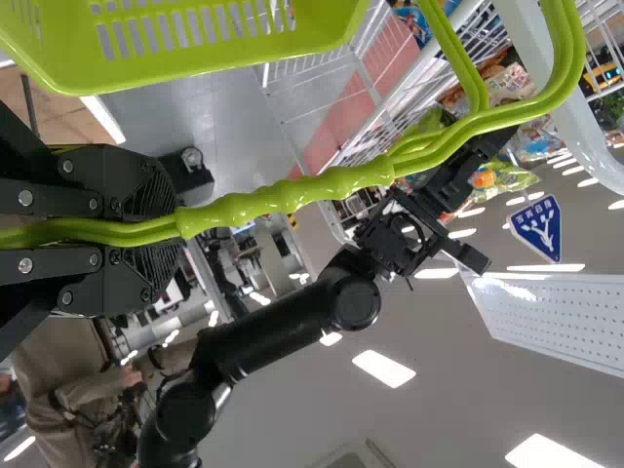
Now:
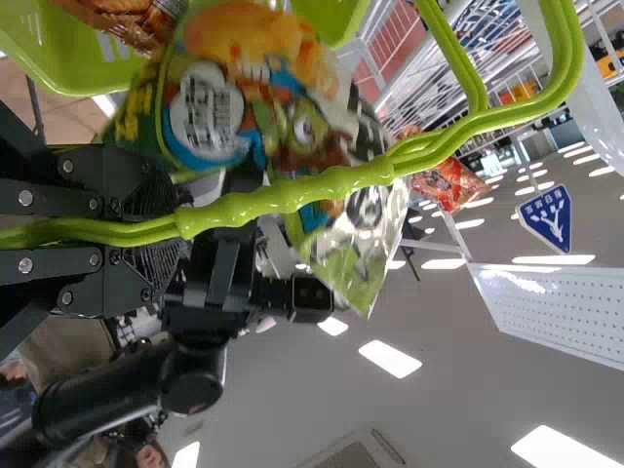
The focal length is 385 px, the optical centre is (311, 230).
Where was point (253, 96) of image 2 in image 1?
moved
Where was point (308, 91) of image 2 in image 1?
moved
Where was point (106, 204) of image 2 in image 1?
on the gripper
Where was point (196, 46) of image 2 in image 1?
moved
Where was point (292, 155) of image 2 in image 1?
moved
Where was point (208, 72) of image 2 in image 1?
moved
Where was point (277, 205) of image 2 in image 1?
moved
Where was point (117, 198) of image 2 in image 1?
on the gripper
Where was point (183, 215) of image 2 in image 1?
moved
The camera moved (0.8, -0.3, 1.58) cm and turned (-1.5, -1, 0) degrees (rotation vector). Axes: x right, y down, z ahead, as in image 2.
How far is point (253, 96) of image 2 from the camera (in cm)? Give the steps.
Same point in image 1: it moved, so can't triangulate
Depth ≈ 19.7 cm
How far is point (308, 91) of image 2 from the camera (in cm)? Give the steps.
Same point in image 1: it moved, so can't triangulate
Depth ≈ 20.3 cm
